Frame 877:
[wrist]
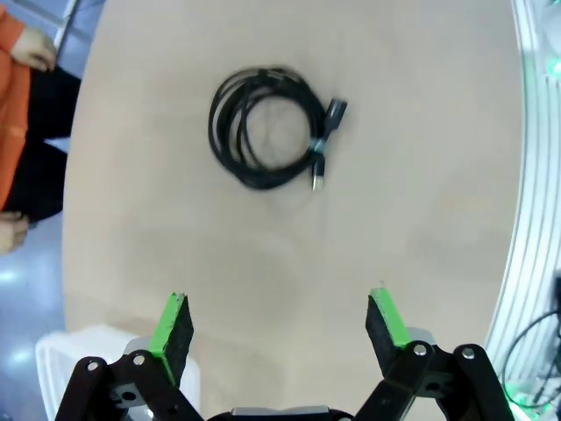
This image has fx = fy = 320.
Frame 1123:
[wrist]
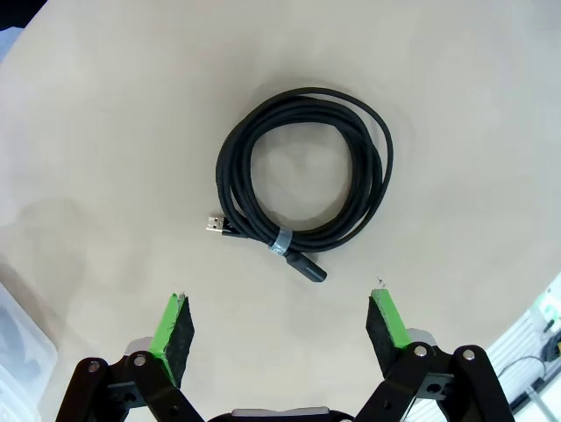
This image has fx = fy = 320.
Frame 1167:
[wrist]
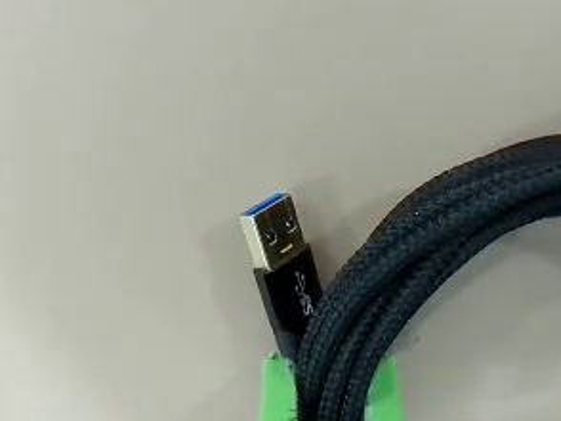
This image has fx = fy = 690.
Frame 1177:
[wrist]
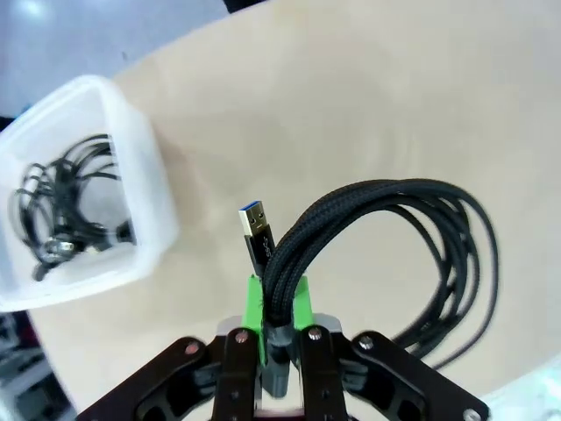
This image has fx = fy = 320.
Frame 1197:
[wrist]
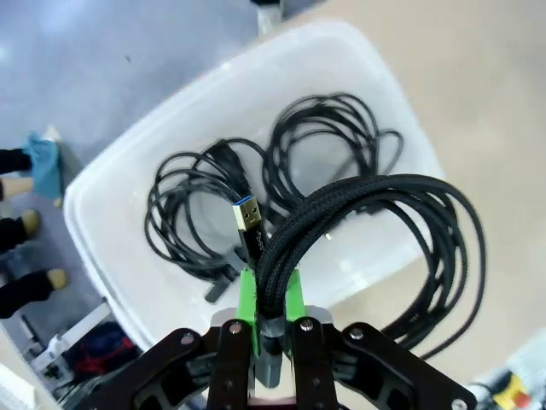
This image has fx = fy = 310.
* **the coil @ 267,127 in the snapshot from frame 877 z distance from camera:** 34.3 cm
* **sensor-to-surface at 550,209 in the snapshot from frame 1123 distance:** 27.6 cm
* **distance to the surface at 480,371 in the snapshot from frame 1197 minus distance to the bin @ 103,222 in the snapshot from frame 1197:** 7.1 cm
